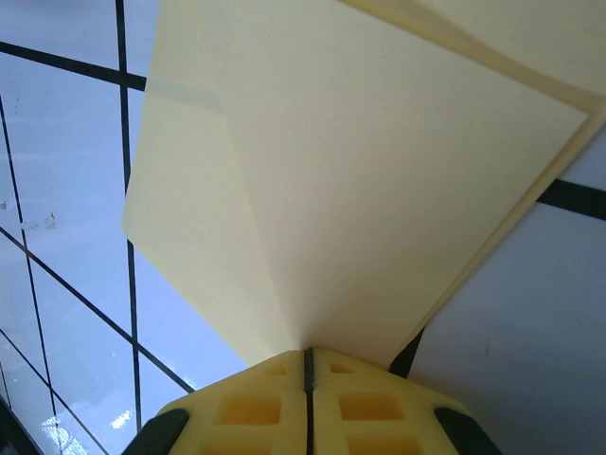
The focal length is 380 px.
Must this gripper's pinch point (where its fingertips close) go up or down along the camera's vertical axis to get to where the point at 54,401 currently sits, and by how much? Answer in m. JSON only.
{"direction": "down", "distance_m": 0.076}

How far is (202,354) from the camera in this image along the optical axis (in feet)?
0.403

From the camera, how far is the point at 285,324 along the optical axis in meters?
0.096

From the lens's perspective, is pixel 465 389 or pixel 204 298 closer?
pixel 465 389

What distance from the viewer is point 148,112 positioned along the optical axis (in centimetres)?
10.7

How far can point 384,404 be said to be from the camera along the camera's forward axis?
6.9 cm

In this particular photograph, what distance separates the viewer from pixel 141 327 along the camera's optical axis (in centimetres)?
14.3

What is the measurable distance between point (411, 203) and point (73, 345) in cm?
19.7

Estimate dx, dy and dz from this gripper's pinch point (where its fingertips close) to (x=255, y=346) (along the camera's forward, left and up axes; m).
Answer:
(0.013, 0.016, 0.002)

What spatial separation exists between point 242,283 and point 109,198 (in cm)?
6.6

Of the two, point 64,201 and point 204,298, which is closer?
point 204,298

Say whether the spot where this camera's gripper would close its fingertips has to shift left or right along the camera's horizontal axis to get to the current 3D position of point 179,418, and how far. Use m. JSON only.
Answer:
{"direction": "left", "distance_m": 0.022}

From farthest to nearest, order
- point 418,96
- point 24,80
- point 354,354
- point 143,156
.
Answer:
point 24,80
point 143,156
point 354,354
point 418,96

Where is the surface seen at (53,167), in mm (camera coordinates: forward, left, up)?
(153, 103, 26)

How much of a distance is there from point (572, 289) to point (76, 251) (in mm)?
174

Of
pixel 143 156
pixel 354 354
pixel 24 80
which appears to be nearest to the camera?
pixel 354 354

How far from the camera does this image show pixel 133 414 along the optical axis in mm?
168

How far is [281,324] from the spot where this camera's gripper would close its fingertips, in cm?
1.3

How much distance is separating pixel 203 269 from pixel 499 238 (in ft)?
0.262

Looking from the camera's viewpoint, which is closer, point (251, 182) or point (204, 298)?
point (251, 182)

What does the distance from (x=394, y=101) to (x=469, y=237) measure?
27mm

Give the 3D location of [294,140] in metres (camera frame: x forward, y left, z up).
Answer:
(0.080, 0.002, 0.019)

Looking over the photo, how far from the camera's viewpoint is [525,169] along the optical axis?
57 mm

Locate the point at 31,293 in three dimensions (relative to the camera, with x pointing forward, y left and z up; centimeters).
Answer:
(21.1, 15.5, -3.5)

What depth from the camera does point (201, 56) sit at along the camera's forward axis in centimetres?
9.0

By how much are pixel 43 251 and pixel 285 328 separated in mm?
152

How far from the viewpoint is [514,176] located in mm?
58
